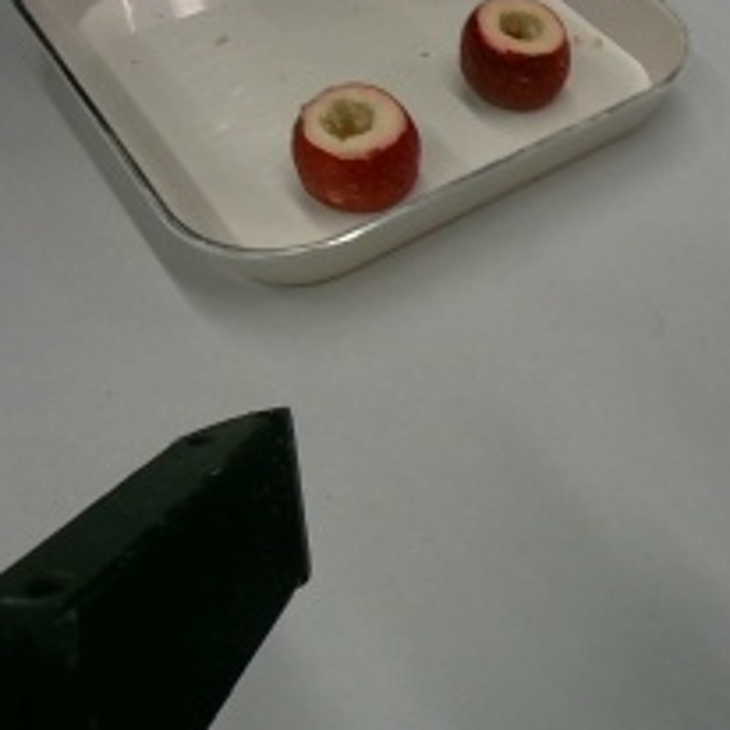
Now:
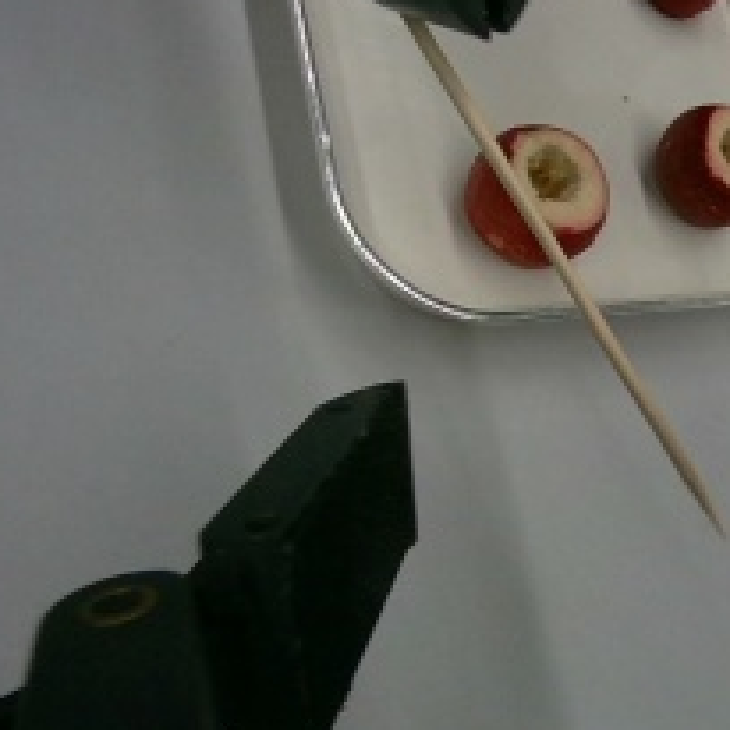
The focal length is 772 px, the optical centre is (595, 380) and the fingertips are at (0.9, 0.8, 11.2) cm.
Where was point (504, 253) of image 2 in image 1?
[351, 205]
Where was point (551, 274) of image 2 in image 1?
[407, 203]
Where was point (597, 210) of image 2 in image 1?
[399, 124]
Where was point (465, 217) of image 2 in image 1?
[308, 195]
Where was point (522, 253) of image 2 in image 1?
[359, 192]
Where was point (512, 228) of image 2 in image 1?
[333, 174]
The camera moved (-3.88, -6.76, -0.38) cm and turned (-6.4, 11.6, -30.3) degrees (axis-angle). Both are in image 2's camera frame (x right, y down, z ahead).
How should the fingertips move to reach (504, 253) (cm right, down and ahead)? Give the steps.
Same point in image 1: (351, 205)
Lens distortion: small
With the camera's turn undone = (351, 205) rotated by (6.4, -11.6, 30.3) degrees = (324, -58)
Parallax in y = -58 - 253 = -311 px
Pixels from centre = -58 - 380 = -438 px
Depth = (focal length * move down - pixels from centre * move ahead) / parallax = (772 * (-6.76) - (-438) * (-0.38)) / (-311) = (-5218.72 - 166.44) / (-311) = -5385.16 / (-311) = 17.3 cm
Right of the camera = (x - centre x) * depth / focal length = (504 - 595) * 17.3 / 772 = -2.0 cm
Down from the camera = (y - centre y) * depth / focal length = (253 - 380) * 17.3 / 772 = -2.8 cm
Offset = (right, down, depth) - fingertips = (-2.0, -2.8, 17.3) - (0.9, 0.8, 11.2) = (-2.9, -3.6, 6.1) cm
Would the fingertips close on that exact spot? no
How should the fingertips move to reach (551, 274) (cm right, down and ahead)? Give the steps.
Same point in image 1: (407, 203)
Lens distortion: small
With the camera's turn undone = (407, 203) rotated by (6.4, -11.6, 30.3) degrees = (382, -22)
Parallax in y = -22 - 274 = -296 px
Pixels from centre = -22 - 380 = -402 px
Depth = (focal length * move down - pixels from centre * move ahead) / parallax = (772 * (-6.76) - (-402) * (-0.38)) / (-296) = (-5218.72 - 152.76) / (-296) = -5371.48 / (-296) = 18.1 cm
Right of the camera = (x - centre x) * depth / focal length = (551 - 595) * 18.1 / 772 = -1.0 cm
Down from the camera = (y - centre y) * depth / focal length = (274 - 380) * 18.1 / 772 = -2.5 cm
Offset = (right, down, depth) - fingertips = (-1.0, -2.5, 18.1) - (0.9, 0.8, 11.2) = (-1.9, -3.3, 6.9) cm
Would the fingertips close on that exact spot? no
